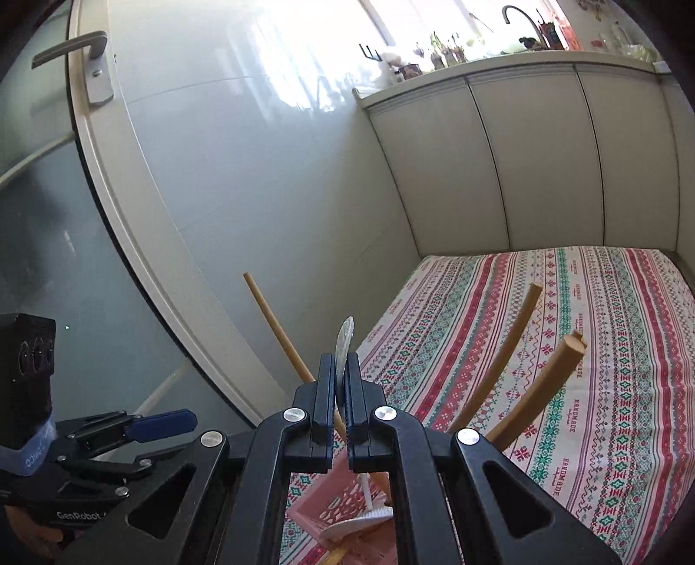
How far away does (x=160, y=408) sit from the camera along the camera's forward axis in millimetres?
276

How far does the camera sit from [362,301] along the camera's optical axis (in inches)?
31.94

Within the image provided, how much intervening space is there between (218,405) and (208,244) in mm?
288

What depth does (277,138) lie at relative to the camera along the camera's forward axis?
1.844 feet

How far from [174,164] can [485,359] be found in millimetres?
592

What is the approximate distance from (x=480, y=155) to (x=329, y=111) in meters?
0.520

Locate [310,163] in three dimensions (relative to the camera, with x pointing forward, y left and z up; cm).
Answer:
(64.8, 7.7, 34.6)

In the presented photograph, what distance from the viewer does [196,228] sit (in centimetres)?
43.1

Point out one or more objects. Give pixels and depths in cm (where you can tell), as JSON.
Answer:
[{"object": "glass door", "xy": [87, 217]}, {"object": "basket", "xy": [335, 509], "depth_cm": 15.5}]

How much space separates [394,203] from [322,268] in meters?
0.482

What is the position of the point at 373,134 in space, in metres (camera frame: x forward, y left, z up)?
(0.879, -0.128, 0.606)

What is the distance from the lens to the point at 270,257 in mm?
564

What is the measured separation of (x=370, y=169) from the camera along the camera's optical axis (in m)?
0.856

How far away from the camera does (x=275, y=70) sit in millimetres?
533

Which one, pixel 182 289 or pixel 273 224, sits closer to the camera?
pixel 182 289

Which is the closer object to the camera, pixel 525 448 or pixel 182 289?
pixel 525 448

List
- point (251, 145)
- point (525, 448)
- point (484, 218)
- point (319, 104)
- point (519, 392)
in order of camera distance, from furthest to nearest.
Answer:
point (484, 218) > point (319, 104) > point (251, 145) > point (519, 392) > point (525, 448)

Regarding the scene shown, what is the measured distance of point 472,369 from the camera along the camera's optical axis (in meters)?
0.292
